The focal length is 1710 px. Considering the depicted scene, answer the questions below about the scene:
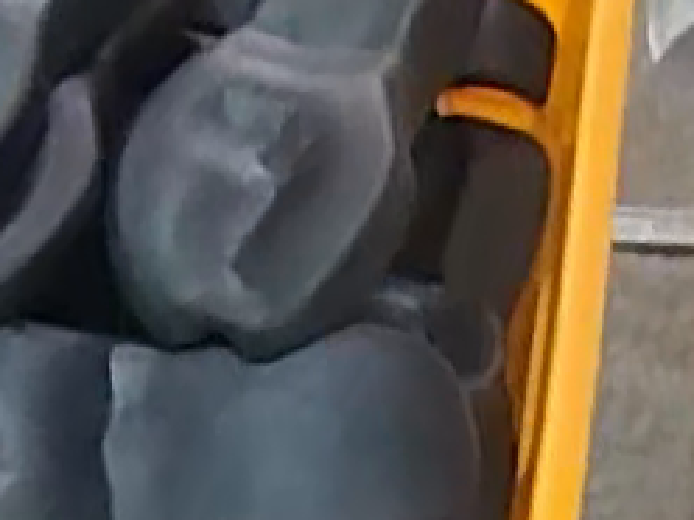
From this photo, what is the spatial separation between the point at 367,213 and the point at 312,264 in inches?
1.25

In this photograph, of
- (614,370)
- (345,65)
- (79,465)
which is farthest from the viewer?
(614,370)

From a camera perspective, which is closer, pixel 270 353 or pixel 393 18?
pixel 270 353

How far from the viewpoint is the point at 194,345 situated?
0.62 metres

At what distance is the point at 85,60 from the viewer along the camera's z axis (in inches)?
26.51

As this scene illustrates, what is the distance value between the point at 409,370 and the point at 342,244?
0.05 m

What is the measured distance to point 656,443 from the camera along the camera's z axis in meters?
1.12

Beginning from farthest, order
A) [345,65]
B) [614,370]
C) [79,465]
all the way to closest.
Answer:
1. [614,370]
2. [345,65]
3. [79,465]

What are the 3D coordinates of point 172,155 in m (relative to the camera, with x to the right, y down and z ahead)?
(-0.067, -0.040, 0.657)

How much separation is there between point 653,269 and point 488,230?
16.42 inches

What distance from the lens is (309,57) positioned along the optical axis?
0.71 metres

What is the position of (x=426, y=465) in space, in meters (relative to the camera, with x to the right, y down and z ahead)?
(0.028, 0.072, 0.597)

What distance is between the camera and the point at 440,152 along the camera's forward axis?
835mm

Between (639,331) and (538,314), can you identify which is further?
(639,331)

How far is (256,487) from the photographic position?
0.60 meters

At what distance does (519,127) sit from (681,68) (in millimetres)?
155

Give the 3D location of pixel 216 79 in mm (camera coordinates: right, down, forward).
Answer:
(-53, -74, 701)

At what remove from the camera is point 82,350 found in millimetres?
619

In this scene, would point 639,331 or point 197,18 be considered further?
point 639,331

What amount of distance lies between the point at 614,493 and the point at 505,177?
1.134ft

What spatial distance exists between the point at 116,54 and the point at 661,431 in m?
0.56

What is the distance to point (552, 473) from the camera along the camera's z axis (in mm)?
678

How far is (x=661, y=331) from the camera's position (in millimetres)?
1165
